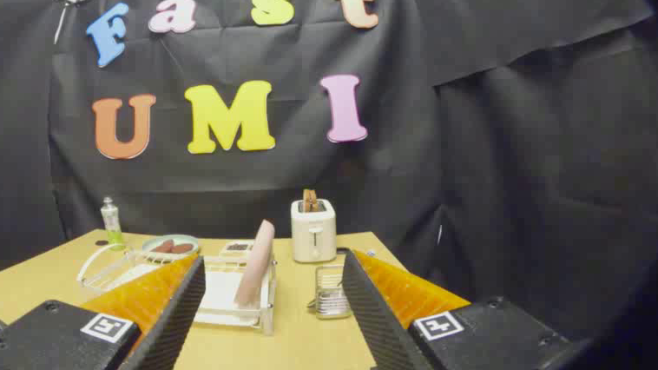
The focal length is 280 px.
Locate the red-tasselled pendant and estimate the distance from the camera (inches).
not in frame
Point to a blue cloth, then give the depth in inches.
not visible
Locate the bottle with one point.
(111, 221)
